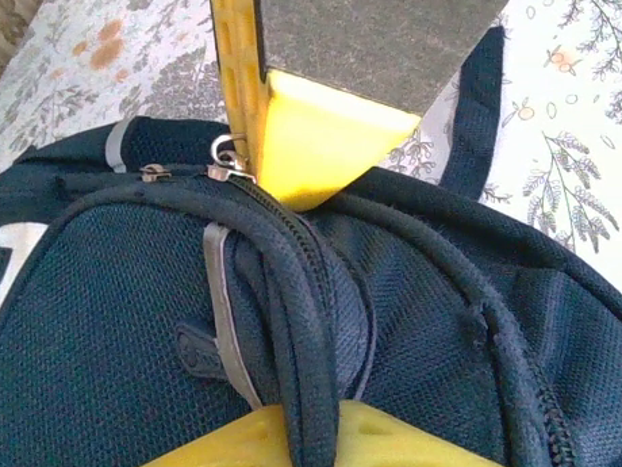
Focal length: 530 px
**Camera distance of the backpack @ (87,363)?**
approx. 5.5in

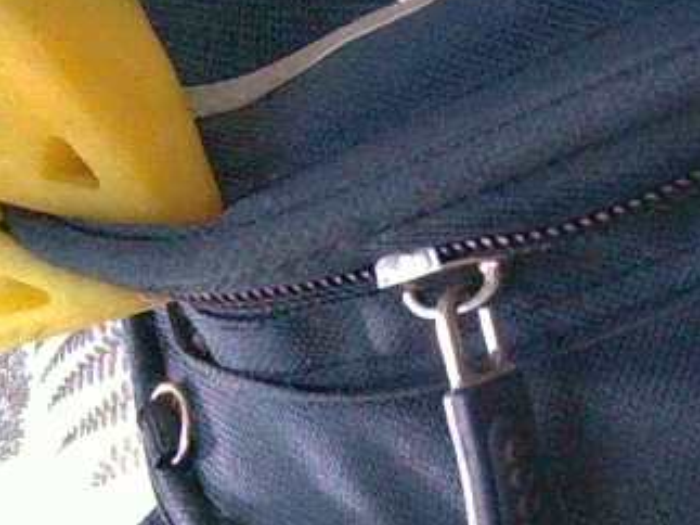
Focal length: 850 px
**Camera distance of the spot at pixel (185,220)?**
approx. 4.1in

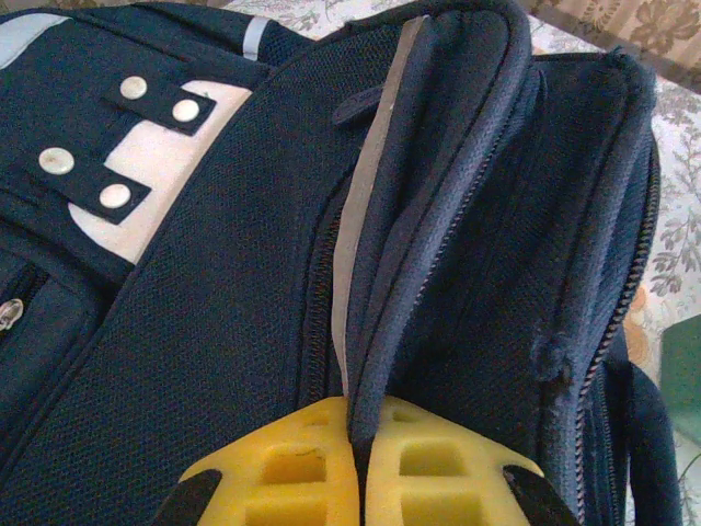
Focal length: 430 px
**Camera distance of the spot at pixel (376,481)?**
approx. 2.4in

